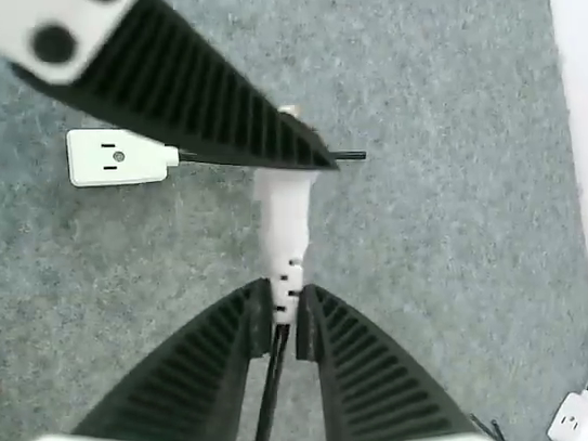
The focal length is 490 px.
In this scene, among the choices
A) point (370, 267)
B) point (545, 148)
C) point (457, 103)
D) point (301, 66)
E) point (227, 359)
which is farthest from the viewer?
point (545, 148)

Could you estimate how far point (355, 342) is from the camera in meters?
0.105

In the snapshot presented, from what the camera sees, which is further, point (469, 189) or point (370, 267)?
point (469, 189)

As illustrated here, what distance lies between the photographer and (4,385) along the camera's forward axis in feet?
0.887

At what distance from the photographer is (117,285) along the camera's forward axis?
292 millimetres

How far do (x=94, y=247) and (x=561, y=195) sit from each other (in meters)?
0.398

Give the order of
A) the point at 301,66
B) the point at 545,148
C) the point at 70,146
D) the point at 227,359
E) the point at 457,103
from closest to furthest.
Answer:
the point at 227,359, the point at 70,146, the point at 301,66, the point at 457,103, the point at 545,148

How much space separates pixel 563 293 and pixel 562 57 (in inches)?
8.64

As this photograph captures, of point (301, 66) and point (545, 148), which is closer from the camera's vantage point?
point (301, 66)

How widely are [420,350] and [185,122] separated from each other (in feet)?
1.101

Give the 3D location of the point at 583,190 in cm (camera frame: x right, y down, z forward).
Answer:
(27.8, -2.9, 45.6)

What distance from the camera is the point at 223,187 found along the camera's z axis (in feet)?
1.035

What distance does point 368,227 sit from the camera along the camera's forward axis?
360mm

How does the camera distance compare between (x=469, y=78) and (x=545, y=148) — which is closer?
(x=469, y=78)

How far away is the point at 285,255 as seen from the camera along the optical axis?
0.424 feet

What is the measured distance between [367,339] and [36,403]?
0.243 metres

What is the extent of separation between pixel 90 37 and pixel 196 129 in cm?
2.7

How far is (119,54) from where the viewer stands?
82mm

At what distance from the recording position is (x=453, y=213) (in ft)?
1.288

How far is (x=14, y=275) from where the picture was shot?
0.271 metres

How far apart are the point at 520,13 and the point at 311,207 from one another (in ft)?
0.862

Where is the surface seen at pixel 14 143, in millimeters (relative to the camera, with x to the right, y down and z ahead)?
(-148, -41, 270)

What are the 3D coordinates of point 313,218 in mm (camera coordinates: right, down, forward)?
(14, -2, 341)
